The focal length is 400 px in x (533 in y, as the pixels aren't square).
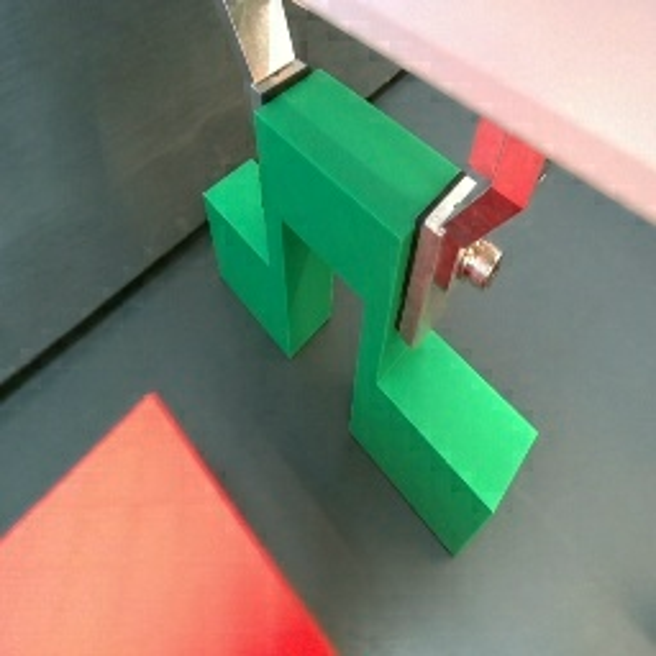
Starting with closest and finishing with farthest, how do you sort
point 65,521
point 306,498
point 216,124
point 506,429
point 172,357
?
point 65,521
point 506,429
point 306,498
point 172,357
point 216,124

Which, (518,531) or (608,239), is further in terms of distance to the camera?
(608,239)

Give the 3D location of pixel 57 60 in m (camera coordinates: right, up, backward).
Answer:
(-0.127, 0.098, -0.192)

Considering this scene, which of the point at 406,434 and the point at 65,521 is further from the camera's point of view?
the point at 406,434

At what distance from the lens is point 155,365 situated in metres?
0.204

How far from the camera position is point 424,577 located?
0.531ft

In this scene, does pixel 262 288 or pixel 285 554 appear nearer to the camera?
pixel 285 554

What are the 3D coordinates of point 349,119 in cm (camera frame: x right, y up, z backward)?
(1.1, 5.7, -14.3)

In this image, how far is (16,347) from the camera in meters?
0.187

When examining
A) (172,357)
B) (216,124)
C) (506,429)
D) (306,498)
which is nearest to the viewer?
(506,429)

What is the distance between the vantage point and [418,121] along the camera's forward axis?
0.991ft

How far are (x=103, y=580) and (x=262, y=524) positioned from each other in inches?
2.80

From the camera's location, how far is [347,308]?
222mm

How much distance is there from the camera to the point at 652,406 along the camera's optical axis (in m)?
0.198

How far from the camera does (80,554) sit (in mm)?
112

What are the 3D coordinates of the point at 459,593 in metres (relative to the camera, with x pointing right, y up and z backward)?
(0.056, -0.079, -0.160)

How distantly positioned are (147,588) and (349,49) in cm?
28.1

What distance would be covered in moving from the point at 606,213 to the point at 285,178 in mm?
232

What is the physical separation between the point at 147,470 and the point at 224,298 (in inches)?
4.36

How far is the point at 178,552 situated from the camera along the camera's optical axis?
0.370 feet

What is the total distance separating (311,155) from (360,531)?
0.378 ft

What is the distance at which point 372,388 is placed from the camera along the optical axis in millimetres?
164

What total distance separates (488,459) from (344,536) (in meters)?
0.063
